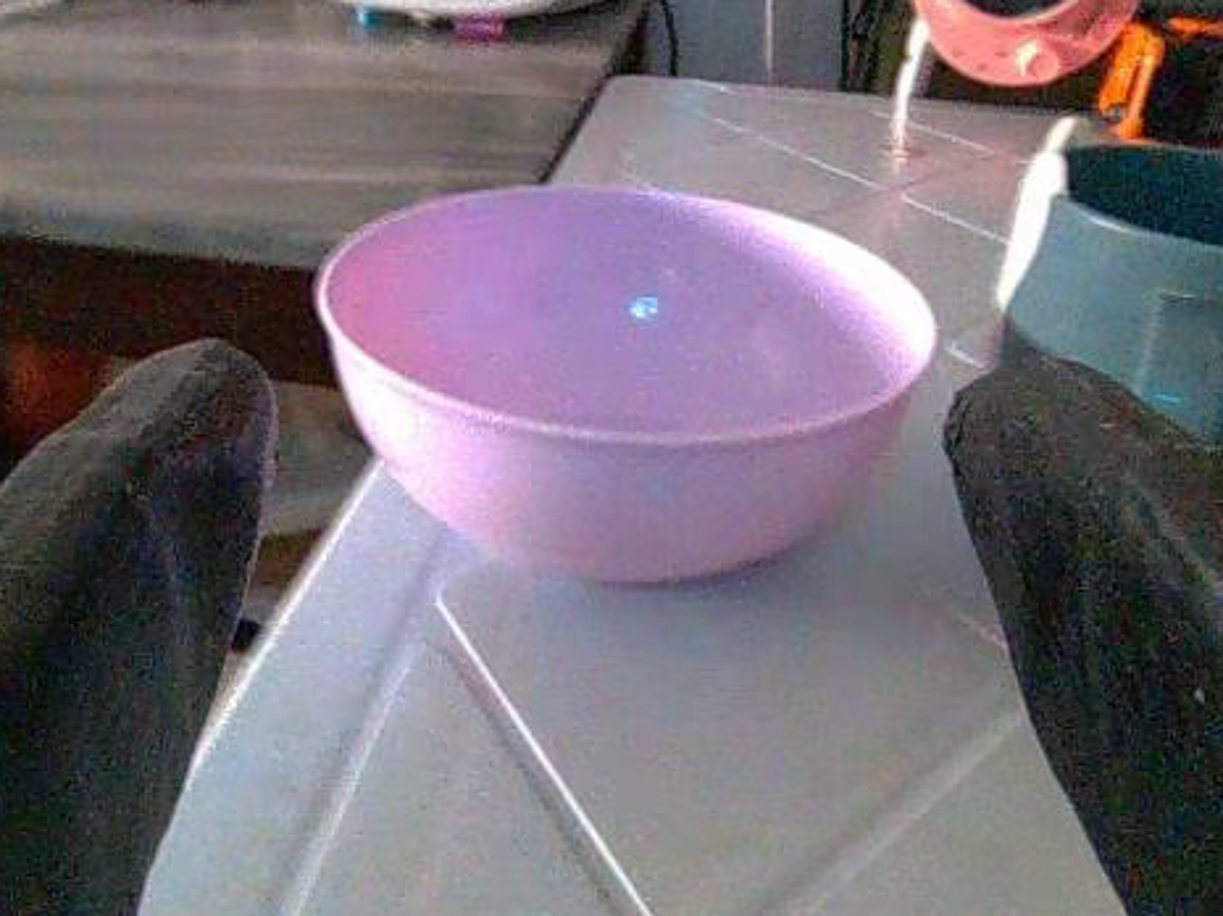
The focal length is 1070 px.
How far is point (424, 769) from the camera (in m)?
0.202
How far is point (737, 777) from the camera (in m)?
0.202
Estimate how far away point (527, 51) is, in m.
0.737
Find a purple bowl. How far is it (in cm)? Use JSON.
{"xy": [622, 367], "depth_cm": 29.3}
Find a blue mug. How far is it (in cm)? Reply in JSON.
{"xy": [1192, 311], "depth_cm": 20.5}
